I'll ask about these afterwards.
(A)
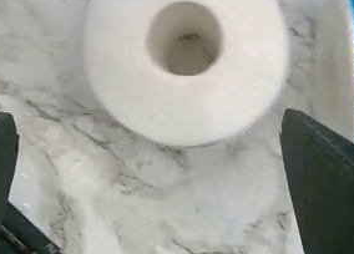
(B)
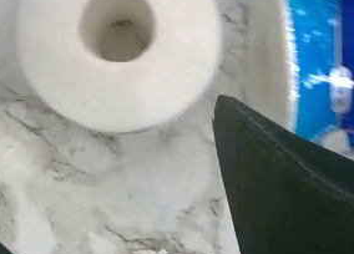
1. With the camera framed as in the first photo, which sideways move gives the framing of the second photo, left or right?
Right
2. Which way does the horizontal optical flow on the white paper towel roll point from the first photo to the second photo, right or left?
Left
